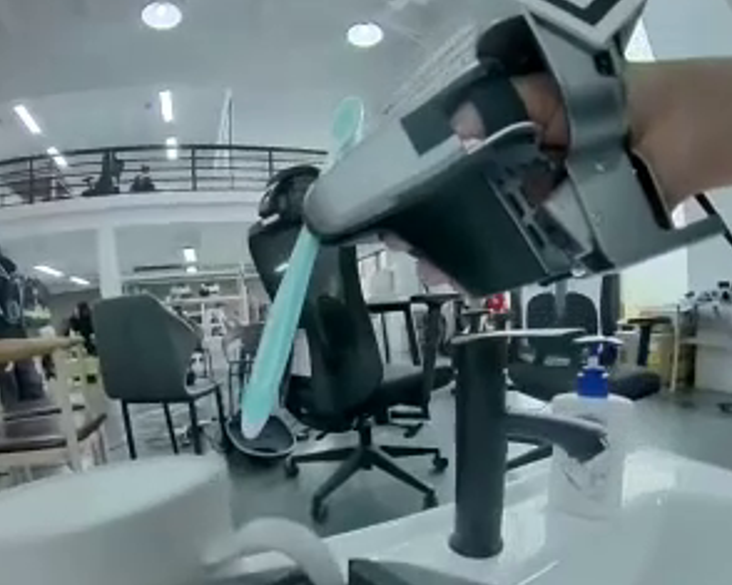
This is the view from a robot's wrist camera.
Could you check which is nearer to the camera, the black faucet at (479,459) or pixel (220,168)?
the black faucet at (479,459)
Let me know the depth of the soap bottle at (591,471).
296 mm
I want to know how far pixel (384,461) is from the camera.
1278 mm
Estimate the extra distance from the camera to pixel (576,471) compared with pixel (494,212).
126 mm
please estimate depth for pixel (546,250)
189 mm
Pixel (235,466) is how far from the camera?
1538 mm
how far away is pixel (26,387) from the camera in this shot
2178 mm
